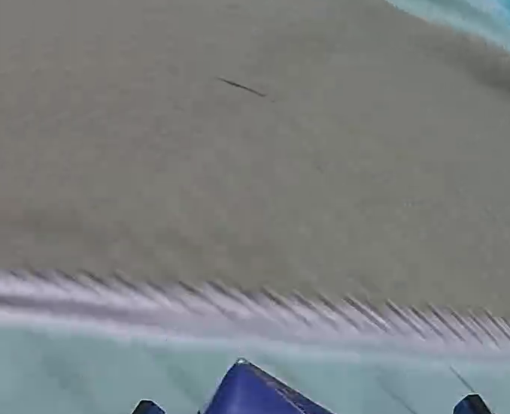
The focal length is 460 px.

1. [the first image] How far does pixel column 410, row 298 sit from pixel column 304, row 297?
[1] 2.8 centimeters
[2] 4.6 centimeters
[2] 4.6 centimeters
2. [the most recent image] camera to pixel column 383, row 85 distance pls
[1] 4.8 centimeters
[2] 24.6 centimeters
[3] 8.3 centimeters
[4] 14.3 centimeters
[2] 24.6 centimeters
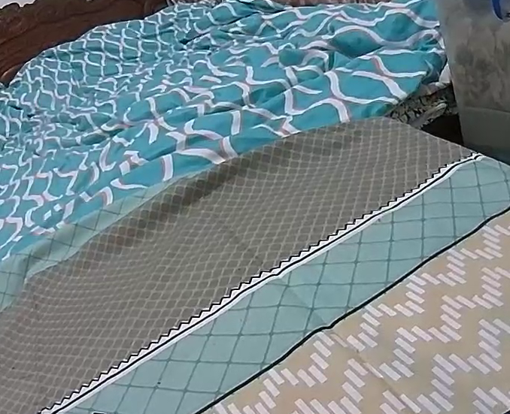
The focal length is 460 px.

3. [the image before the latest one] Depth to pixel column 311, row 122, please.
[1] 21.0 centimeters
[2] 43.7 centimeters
[1] 21.0 centimeters
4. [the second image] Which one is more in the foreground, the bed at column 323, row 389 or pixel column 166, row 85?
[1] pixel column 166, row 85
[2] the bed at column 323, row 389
[2] the bed at column 323, row 389
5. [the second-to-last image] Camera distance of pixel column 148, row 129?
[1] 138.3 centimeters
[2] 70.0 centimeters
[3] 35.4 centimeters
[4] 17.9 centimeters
[4] 17.9 centimeters
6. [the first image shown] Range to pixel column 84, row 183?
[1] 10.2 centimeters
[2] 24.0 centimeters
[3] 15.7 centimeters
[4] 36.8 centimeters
[3] 15.7 centimeters
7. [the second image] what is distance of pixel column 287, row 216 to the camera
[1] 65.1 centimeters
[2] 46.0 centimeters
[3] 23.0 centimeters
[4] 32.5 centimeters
[2] 46.0 centimeters
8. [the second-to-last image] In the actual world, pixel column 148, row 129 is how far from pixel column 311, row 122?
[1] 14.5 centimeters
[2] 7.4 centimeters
[2] 7.4 centimeters
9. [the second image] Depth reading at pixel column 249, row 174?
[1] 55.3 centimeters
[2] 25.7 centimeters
[1] 55.3 centimeters
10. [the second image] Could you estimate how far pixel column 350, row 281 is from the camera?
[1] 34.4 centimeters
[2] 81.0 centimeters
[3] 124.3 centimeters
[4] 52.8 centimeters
[1] 34.4 centimeters
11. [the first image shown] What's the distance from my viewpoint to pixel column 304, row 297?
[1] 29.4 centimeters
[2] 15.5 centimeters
[2] 15.5 centimeters
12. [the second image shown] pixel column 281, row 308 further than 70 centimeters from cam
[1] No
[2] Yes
[1] No
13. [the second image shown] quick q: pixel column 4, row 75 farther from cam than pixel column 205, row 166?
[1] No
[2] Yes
[2] Yes
